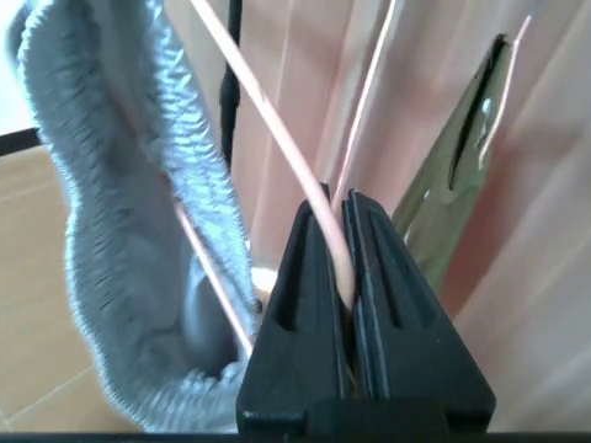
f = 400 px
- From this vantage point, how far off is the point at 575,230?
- 629 mm
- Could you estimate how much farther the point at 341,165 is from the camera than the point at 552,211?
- 197 mm
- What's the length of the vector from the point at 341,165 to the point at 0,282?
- 1047 mm
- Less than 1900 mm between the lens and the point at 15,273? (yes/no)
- yes
